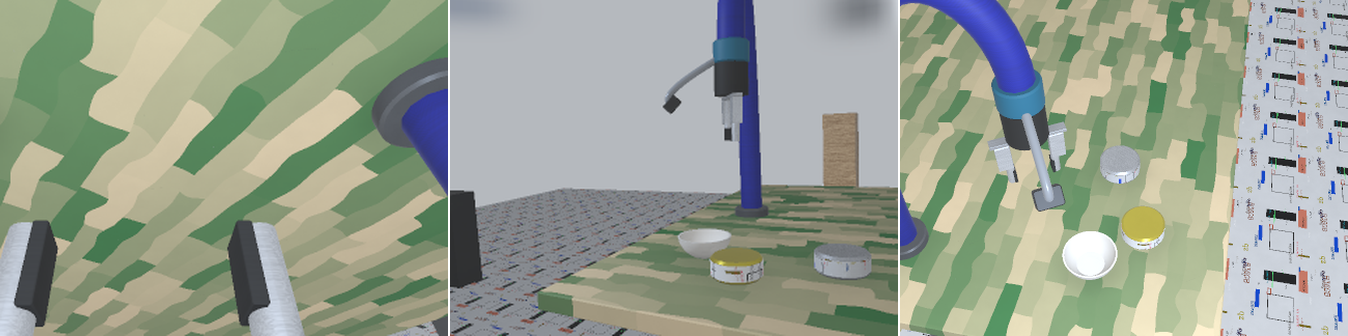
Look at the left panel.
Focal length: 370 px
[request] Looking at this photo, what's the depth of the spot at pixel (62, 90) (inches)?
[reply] 12in.
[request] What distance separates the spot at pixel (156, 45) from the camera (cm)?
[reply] 30cm.
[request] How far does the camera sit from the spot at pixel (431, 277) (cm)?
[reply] 68cm.
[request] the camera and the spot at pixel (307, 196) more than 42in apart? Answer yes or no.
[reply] No.
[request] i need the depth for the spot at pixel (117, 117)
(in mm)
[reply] 348mm.
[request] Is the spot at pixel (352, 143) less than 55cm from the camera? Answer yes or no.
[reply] Yes.
